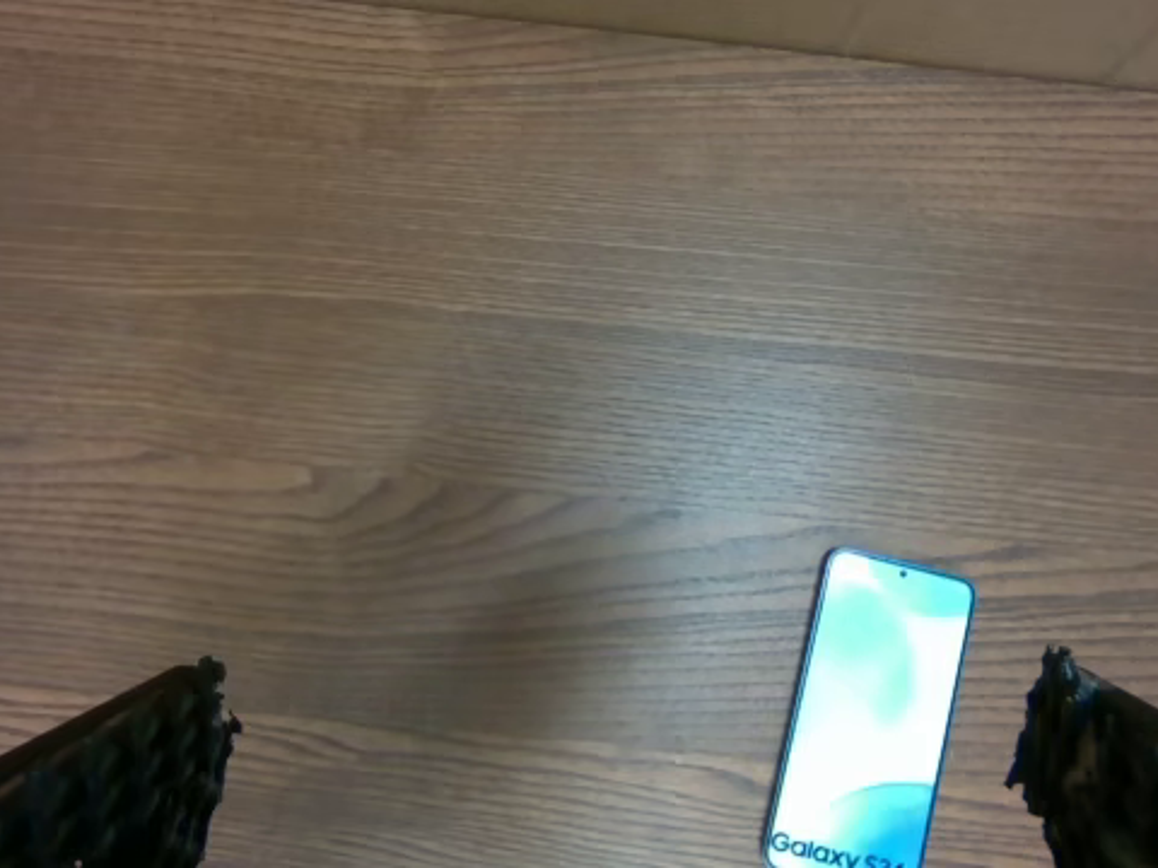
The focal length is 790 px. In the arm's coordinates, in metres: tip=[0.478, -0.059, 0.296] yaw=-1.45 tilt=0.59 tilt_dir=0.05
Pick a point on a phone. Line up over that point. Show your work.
Phone: at (852, 806)
Spot straight below the gripper: (570, 581)
Offset right in the image ≈ 0.136 m
Offset up in the image ≈ -0.106 m
Image right, in the arm's axes = (cos(yaw), sin(yaw)) = (cos(-1.45), sin(-1.45)) = (0.121, -0.993)
Image up, in the arm's axes = (-sin(yaw), cos(yaw)) = (0.993, 0.121)
Move = offset right × image right + offset up × image up = 0.136 × (0.121, -0.993) + (-0.106) × (0.993, 0.121) = (-0.089, -0.148) m
Goal = tip + move = (0.478, -0.059) + (-0.089, -0.148) = (0.389, -0.207) m
Distance to move = √((-0.089)² + (-0.148)²) = 0.173 m
Lined up before moving (within 0.02 m)? 0.173 ≥ 0.02, so no
